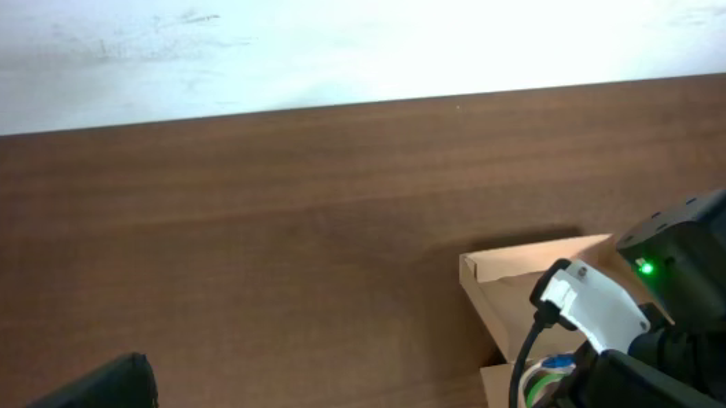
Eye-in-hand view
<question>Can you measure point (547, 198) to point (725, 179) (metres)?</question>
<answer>0.272 metres.</answer>
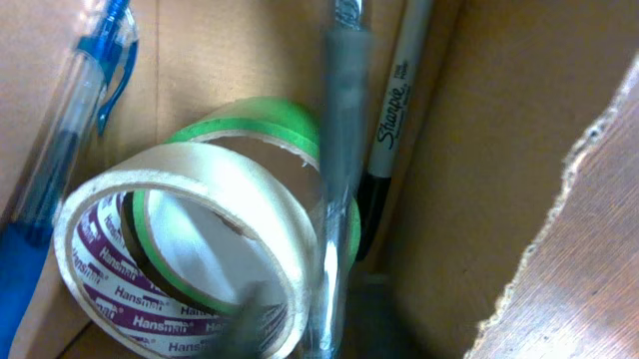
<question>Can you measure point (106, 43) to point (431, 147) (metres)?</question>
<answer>0.126 metres.</answer>
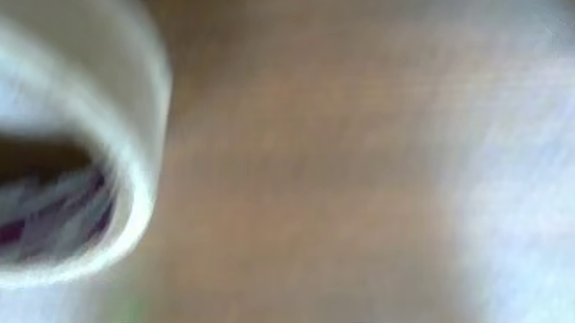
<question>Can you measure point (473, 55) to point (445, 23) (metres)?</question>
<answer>0.011 metres.</answer>
